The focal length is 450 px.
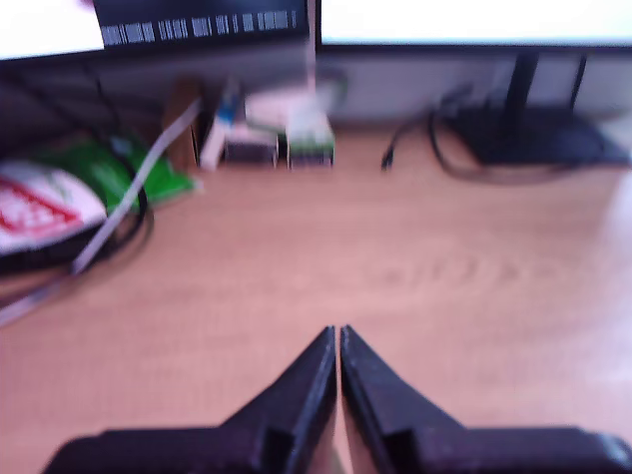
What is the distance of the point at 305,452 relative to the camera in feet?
0.266

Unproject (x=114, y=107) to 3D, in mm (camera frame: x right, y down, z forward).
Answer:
(-234, -150, 532)

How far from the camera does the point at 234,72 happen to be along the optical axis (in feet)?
1.709

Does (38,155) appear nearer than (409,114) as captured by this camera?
Yes

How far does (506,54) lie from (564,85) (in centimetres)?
21.7

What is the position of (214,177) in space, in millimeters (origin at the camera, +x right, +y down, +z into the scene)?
(-102, -60, 457)

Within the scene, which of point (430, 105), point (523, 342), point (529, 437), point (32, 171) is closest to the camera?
point (529, 437)

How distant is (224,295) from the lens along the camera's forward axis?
1.032ft

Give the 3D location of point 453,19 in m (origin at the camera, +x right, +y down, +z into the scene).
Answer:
(0.132, -0.209, 0.436)

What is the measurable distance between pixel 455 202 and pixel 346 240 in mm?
124

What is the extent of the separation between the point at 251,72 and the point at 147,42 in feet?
0.573

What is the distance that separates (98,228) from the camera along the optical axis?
355mm

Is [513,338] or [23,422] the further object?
[513,338]

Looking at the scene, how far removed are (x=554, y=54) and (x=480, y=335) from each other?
333 millimetres

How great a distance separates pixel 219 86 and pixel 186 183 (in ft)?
0.488

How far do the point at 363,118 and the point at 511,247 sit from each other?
11.84 inches

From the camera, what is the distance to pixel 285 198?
42.5cm

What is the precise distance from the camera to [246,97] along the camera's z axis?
18.99 inches

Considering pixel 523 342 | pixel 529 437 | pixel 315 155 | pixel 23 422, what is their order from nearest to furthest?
1. pixel 529 437
2. pixel 23 422
3. pixel 523 342
4. pixel 315 155

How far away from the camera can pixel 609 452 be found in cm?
5.2

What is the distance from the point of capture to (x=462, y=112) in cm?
59.4

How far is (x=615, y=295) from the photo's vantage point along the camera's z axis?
1.046 ft

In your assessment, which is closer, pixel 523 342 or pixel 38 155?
pixel 523 342
